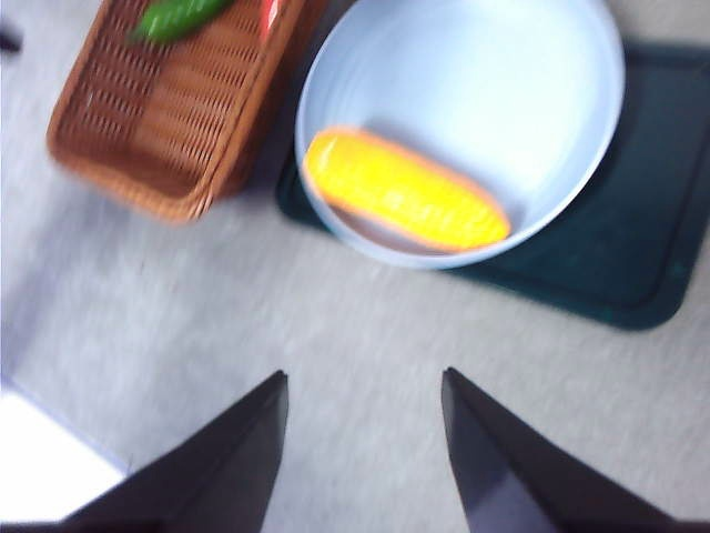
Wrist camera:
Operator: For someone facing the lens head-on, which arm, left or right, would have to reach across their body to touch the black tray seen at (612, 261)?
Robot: right
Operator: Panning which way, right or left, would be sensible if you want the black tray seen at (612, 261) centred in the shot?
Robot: right
